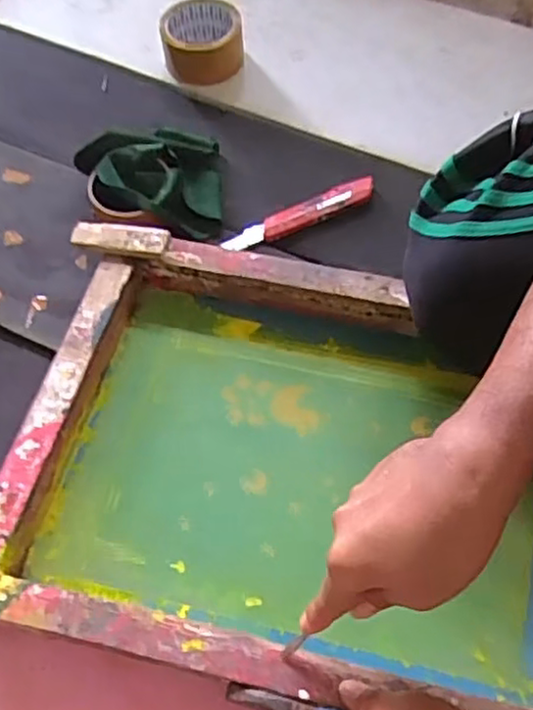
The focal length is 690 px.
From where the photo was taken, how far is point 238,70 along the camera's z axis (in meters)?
0.814

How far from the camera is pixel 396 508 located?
1.211 ft

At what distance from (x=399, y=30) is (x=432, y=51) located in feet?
0.171

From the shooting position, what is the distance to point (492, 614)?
1.643 feet

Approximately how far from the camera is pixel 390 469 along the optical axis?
1.293 ft

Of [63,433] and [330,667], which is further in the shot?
[63,433]

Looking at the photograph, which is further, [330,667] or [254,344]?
[254,344]

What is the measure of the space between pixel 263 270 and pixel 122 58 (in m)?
0.390

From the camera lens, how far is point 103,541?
52.9cm

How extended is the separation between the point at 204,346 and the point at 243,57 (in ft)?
1.269

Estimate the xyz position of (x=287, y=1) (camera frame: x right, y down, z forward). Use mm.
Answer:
(27, -436, 902)

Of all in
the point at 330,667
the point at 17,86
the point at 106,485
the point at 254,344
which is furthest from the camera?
the point at 17,86

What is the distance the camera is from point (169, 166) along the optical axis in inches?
27.37

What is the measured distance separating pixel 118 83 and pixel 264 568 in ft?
1.947

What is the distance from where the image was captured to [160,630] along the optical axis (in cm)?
46.3

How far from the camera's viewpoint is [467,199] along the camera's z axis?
0.512 m

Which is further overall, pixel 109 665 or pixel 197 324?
pixel 197 324

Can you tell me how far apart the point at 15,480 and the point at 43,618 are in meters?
0.109

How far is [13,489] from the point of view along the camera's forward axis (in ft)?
1.699

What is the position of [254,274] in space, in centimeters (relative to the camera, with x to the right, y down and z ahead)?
(-1.1, -7.0, 62.9)

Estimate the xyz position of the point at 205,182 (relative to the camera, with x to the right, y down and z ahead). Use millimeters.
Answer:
(-62, -174, 725)

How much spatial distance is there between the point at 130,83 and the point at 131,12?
12.2 cm

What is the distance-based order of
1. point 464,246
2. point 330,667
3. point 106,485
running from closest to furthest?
point 330,667
point 464,246
point 106,485
